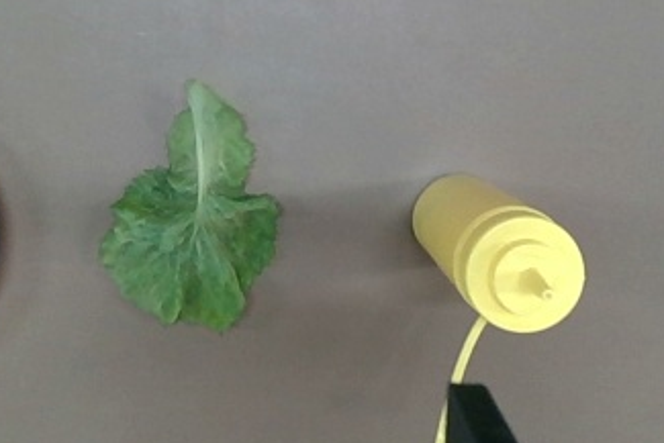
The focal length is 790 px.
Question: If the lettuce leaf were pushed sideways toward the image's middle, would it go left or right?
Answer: right

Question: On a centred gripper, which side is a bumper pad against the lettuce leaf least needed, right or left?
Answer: right

